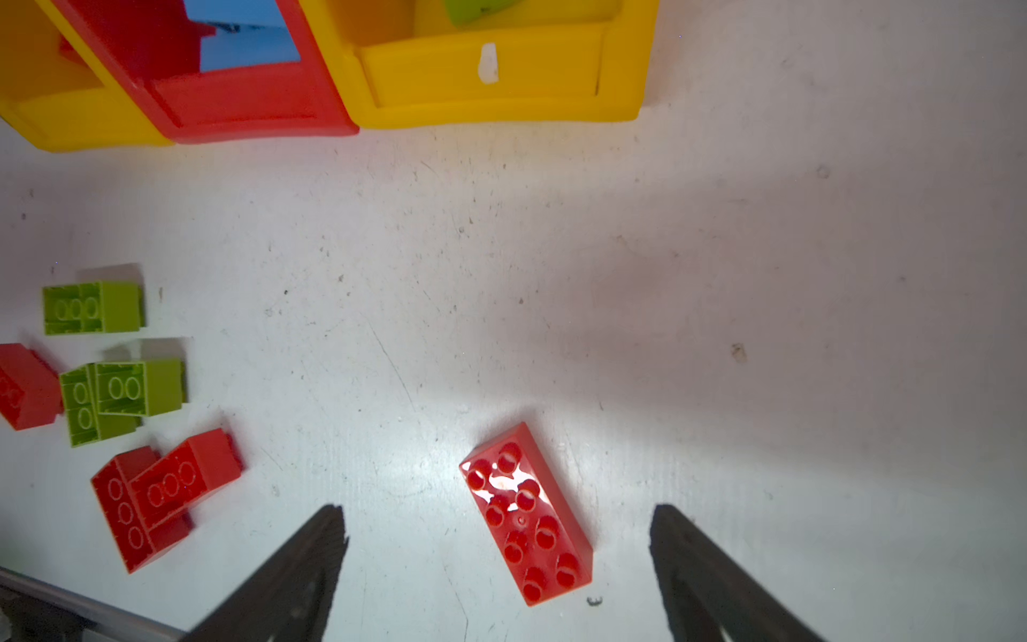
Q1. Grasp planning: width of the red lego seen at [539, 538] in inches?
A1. 1.4 in

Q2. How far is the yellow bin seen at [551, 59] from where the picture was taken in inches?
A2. 4.9 in

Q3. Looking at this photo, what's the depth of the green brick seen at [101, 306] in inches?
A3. 9.0 in

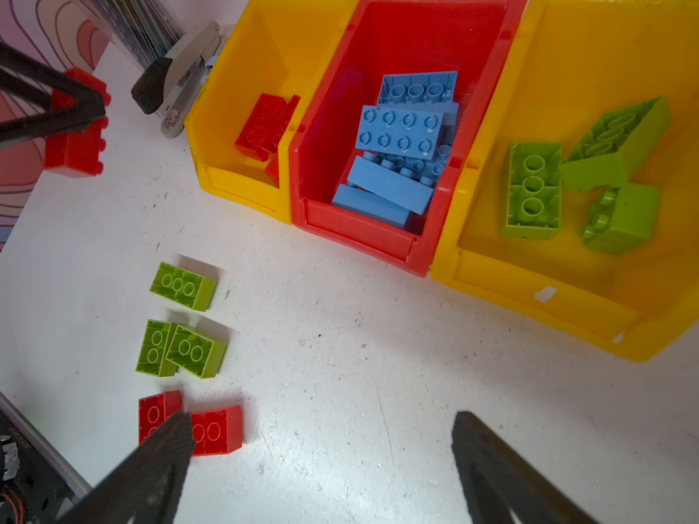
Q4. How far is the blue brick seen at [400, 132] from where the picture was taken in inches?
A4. 9.0 in

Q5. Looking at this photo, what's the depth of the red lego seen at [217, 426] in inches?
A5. 9.6 in

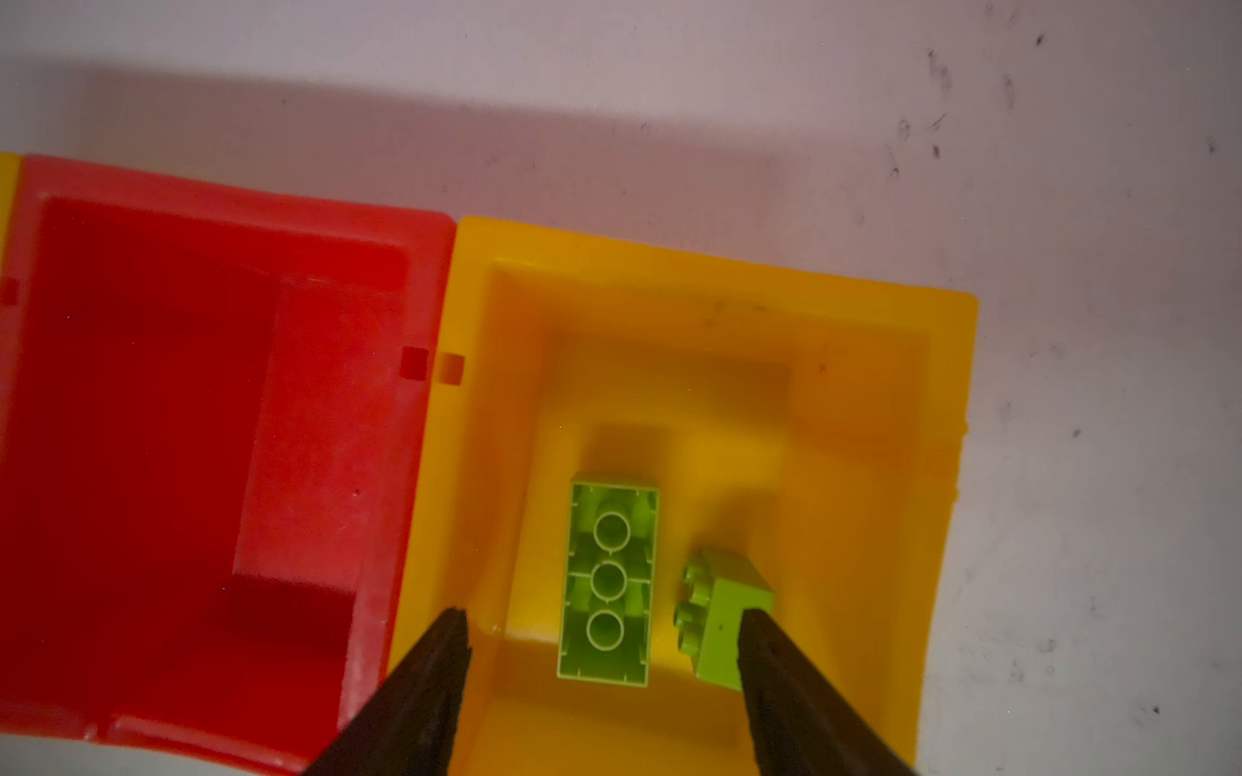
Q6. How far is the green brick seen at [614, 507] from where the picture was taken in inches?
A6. 5.9 in

